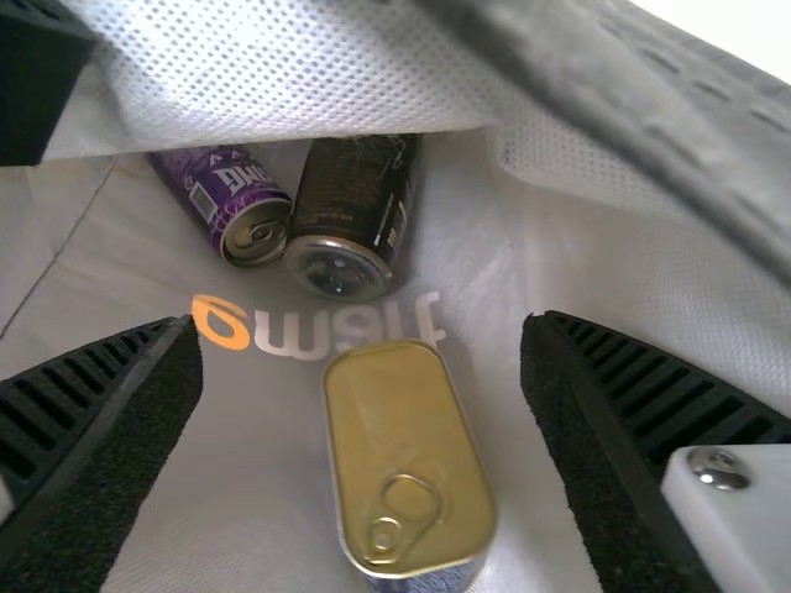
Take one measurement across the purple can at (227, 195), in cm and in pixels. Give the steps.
Actual size ~ 4.3 cm
Opposite edges: (202, 215), (262, 169)
Size in the image = sqrt((262 - 202)**2 + (215 - 169)**2) = 76 px
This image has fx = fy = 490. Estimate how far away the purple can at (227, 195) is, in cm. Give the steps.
Distance = focal length * actual size / size in the image = 490 * 4.3 / 76 = 27.7 cm
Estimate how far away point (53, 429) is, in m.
0.074
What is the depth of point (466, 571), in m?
0.189
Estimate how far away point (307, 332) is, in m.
0.287
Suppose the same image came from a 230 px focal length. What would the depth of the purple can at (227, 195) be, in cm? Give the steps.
Distance = focal length * actual size / size in the image = 230 * 4.3 / 76 = 13.0 cm
